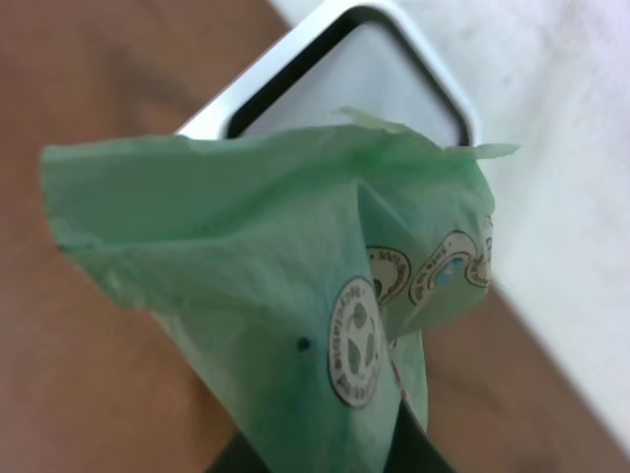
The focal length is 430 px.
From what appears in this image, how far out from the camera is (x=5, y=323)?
0.488ft

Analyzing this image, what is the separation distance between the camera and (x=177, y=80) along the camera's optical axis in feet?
0.653

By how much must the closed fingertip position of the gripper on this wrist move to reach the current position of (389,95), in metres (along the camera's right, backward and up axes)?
(0.027, -0.053, 0.084)

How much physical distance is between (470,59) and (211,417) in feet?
0.644

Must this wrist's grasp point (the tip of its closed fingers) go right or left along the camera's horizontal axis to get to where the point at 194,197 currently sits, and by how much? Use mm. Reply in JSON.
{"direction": "left", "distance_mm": 19}

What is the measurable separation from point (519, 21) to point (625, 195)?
9.6 cm

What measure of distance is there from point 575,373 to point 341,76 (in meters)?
0.296

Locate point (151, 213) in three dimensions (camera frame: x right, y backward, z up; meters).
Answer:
(-0.026, -0.068, 0.004)

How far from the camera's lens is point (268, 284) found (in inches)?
2.51

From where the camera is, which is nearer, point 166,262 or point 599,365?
point 166,262

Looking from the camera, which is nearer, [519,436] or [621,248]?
[621,248]

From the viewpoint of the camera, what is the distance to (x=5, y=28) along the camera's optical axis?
164 mm

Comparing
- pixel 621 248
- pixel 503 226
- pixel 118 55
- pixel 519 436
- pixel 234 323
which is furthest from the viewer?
pixel 519 436

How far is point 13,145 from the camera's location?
159 millimetres

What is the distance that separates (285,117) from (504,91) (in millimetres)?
118

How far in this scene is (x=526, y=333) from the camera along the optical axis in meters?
0.312

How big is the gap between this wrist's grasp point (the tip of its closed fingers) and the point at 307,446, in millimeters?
34

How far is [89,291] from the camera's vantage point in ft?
0.541

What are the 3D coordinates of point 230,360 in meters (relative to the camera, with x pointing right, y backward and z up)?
(-0.012, -0.063, -0.018)

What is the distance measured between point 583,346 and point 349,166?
0.282m

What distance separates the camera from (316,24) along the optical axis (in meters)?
0.140

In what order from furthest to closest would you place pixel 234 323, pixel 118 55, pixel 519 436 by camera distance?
pixel 519 436
pixel 118 55
pixel 234 323

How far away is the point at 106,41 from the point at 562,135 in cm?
20.9

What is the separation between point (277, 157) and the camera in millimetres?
77

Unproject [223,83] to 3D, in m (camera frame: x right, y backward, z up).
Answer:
(-0.046, -0.212, 0.076)

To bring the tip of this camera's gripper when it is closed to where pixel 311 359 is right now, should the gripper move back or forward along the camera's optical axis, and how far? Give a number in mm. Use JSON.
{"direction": "back", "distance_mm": 32}
